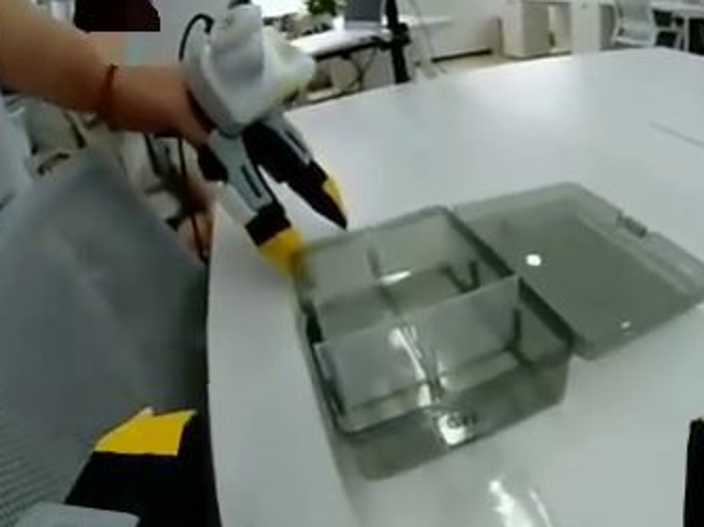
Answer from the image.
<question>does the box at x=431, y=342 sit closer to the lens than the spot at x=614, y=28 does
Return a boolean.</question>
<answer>True</answer>
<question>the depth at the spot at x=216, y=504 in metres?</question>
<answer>Maybe 0.210 m.</answer>
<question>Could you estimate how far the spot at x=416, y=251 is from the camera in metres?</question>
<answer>Roughly 0.322 m.</answer>
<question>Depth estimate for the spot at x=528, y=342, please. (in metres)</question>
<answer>Looks like 0.232 m.</answer>
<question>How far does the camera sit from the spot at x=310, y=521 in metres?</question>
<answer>It's roughly 0.190 m from the lens.</answer>
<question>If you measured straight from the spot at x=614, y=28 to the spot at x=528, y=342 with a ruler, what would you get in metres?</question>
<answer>About 3.821 m.</answer>
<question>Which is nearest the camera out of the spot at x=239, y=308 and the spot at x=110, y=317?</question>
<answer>The spot at x=110, y=317 sits closer.</answer>
